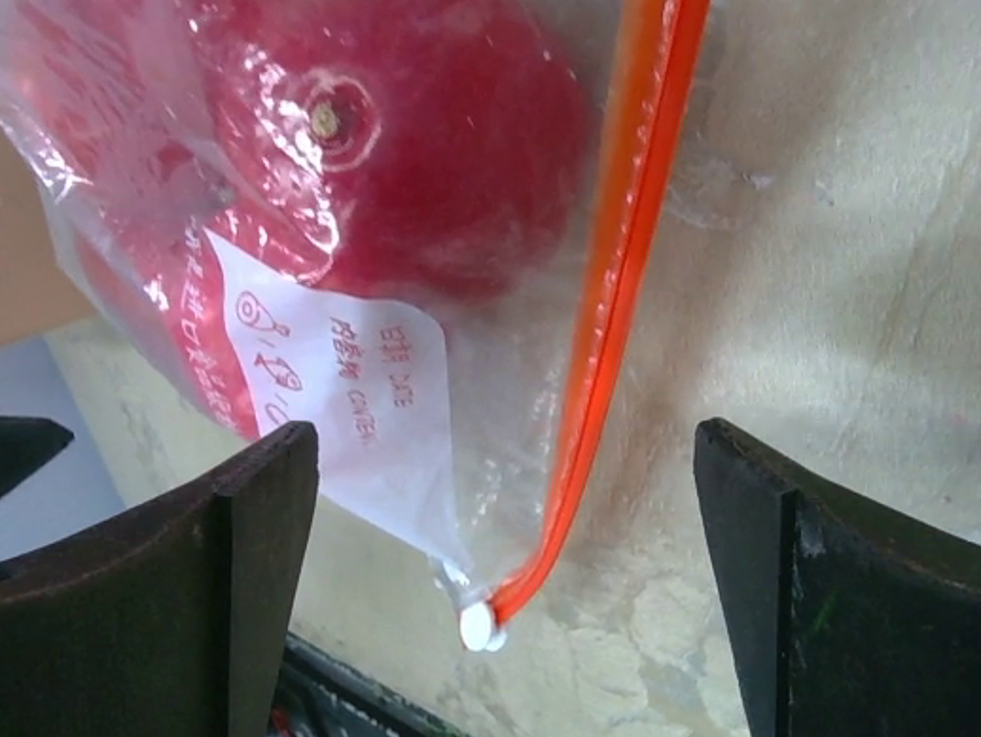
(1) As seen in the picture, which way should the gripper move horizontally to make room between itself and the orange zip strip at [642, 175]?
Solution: Left
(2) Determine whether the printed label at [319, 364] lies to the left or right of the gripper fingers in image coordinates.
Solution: Left
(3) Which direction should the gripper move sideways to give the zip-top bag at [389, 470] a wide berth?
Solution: Right
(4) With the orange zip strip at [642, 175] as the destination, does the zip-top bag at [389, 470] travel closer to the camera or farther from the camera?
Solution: Closer
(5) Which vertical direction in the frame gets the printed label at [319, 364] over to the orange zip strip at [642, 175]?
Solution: Up
